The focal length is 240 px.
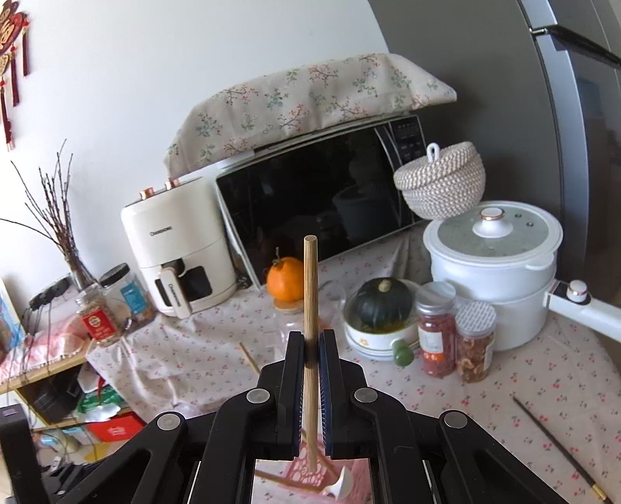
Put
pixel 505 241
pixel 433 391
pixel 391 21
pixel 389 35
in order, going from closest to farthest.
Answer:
pixel 505 241
pixel 433 391
pixel 391 21
pixel 389 35

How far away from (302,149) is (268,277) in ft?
0.821

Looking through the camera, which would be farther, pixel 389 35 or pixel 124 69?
pixel 389 35

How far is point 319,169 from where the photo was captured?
545mm

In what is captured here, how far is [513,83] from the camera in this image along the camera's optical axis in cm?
40.6

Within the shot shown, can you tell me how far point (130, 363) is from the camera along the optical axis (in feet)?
1.940

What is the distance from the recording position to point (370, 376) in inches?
17.66

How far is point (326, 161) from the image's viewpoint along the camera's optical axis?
21.32 inches

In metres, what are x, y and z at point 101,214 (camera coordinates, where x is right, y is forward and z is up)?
(-0.663, 0.720, 0.147)

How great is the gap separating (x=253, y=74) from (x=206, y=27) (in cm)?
23.8

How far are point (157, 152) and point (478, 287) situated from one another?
0.858 m

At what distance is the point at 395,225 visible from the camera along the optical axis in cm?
63.3

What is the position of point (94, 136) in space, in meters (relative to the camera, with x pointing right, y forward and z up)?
(-0.675, 0.634, 0.386)

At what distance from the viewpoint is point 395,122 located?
21.18 inches

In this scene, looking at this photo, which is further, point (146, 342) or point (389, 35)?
point (389, 35)

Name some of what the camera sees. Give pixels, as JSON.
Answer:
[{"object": "pale wooden utensil handle", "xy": [311, 295]}]

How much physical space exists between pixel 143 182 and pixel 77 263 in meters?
0.340

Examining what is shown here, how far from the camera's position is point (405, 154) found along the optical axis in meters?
0.560
